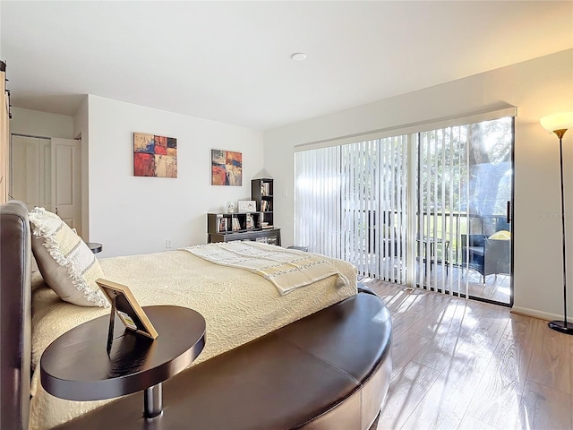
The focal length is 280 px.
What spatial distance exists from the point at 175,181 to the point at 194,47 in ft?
7.91

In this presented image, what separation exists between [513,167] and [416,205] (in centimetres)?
106

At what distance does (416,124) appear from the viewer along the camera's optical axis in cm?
355

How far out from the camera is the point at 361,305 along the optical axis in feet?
6.37

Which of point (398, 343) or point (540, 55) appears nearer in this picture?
point (398, 343)

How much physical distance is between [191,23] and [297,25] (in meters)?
0.84

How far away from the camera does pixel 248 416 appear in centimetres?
95

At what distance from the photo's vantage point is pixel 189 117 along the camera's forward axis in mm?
4605

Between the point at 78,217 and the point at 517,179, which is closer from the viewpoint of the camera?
the point at 517,179

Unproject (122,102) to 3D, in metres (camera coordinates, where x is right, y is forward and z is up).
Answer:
(-2.32, 3.91, 1.58)

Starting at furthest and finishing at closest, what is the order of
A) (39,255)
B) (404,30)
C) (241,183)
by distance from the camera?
(241,183)
(404,30)
(39,255)

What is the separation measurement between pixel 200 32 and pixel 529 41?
9.38 ft

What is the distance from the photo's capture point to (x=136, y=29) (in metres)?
2.25

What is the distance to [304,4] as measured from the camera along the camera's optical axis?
197 cm

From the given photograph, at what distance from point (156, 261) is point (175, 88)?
2.34 meters

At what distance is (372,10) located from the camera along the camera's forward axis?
2025 millimetres

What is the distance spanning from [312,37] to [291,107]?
6.22 feet

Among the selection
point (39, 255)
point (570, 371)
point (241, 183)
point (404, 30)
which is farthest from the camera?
point (241, 183)

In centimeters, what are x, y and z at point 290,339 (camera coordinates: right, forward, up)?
(2, 148, -66)

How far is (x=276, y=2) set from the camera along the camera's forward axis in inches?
76.7

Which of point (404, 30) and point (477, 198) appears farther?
point (477, 198)

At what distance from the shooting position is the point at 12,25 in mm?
2217

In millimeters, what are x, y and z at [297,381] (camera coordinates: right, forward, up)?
(46, 1142, -683)
